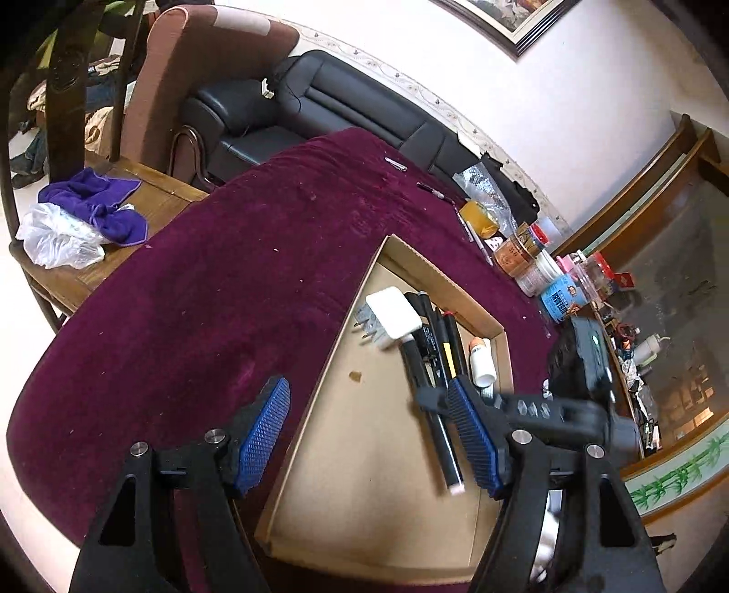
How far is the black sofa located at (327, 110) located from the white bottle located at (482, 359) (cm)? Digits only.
146.4
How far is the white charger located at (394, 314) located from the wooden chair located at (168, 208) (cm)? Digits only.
58.4
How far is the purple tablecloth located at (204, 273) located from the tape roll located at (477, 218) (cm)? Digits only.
62.8
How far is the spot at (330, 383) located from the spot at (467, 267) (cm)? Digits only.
37.0
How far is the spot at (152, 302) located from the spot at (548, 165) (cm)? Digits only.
208.4
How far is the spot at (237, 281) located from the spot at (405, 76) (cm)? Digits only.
172.2
